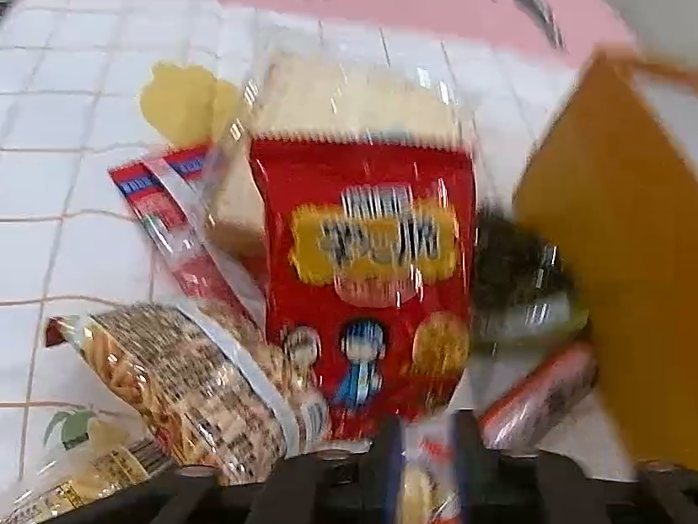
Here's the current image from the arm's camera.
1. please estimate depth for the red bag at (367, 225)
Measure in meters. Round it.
I'd say 0.23 m.
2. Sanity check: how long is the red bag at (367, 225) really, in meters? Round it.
I'd put the red bag at (367, 225) at 0.11 m.
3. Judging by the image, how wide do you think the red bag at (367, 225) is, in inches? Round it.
3 in wide.
